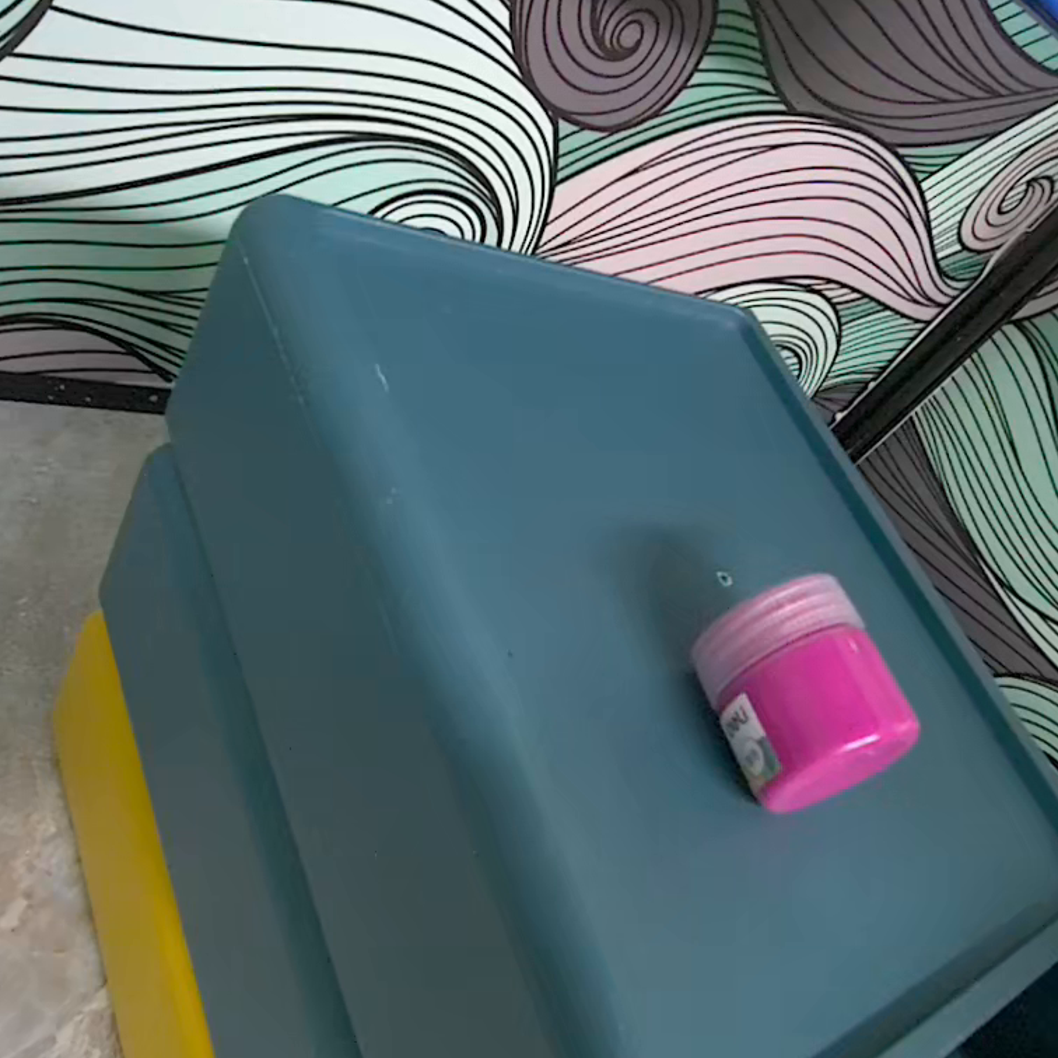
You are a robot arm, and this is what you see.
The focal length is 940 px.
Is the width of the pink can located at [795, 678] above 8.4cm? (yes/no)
no
